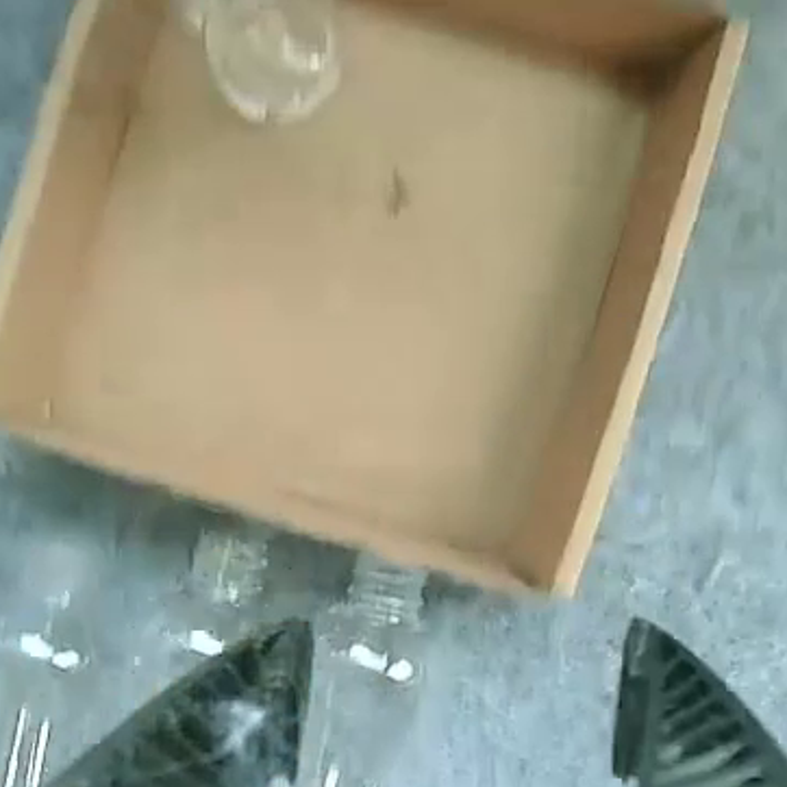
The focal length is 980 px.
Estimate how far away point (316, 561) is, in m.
0.274
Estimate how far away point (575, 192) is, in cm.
27.3
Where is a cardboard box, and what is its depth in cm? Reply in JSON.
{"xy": [361, 325], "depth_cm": 27.2}
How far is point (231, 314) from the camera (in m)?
0.270
